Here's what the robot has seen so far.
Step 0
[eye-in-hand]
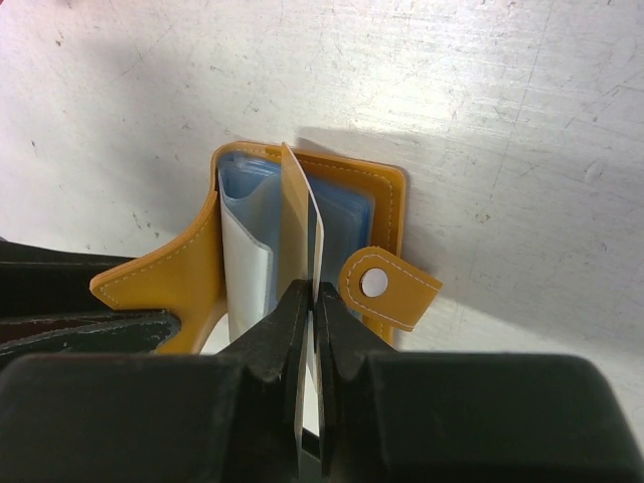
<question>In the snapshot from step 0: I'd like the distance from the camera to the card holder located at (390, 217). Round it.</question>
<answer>14 centimeters</answer>
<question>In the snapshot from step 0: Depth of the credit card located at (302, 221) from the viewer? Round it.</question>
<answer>14 centimeters</answer>
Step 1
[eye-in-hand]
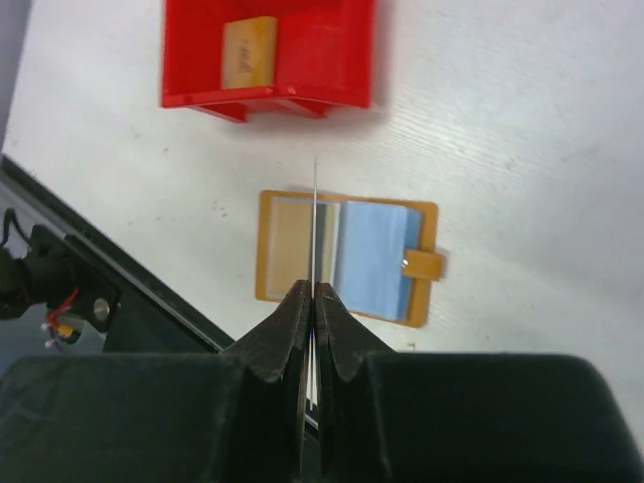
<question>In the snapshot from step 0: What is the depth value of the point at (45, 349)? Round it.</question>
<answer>13 centimeters</answer>
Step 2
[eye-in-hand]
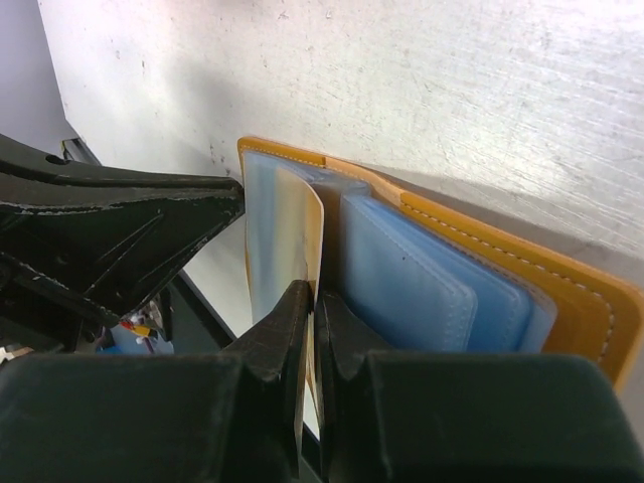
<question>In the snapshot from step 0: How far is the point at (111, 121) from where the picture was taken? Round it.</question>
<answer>20 centimeters</answer>
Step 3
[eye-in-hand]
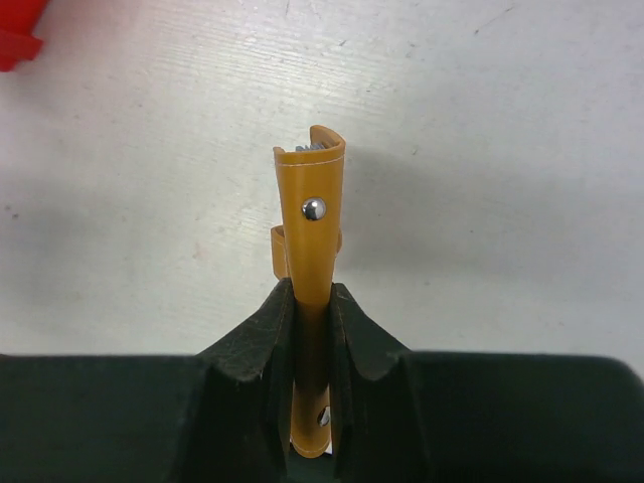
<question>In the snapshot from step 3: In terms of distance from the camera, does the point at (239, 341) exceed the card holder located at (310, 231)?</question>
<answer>nope</answer>
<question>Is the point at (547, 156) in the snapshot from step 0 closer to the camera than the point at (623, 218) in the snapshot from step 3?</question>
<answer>yep</answer>
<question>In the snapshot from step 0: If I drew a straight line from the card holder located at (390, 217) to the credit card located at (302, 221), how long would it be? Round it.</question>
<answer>3 centimeters</answer>
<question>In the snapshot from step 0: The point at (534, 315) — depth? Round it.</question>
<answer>13 centimeters</answer>
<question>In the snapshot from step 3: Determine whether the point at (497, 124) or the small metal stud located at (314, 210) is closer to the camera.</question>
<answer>the small metal stud located at (314, 210)</answer>
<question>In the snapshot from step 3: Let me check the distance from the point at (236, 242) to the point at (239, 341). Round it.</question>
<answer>17 centimeters</answer>
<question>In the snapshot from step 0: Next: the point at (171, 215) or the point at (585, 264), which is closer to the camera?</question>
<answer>the point at (585, 264)</answer>
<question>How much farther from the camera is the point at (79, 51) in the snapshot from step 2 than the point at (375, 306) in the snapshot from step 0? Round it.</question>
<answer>23 centimeters</answer>
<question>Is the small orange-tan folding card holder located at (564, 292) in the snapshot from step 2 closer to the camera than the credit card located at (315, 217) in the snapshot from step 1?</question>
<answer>yep</answer>
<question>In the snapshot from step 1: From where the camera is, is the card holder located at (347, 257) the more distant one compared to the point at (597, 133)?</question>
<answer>yep</answer>
